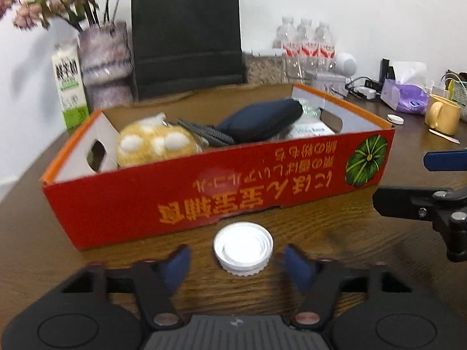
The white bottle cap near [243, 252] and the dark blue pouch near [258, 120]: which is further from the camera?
The dark blue pouch
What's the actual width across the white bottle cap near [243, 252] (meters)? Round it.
0.04 m
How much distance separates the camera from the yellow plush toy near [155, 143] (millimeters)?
250 mm
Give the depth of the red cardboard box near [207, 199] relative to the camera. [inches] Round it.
7 in
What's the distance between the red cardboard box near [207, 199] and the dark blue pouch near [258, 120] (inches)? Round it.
4 in
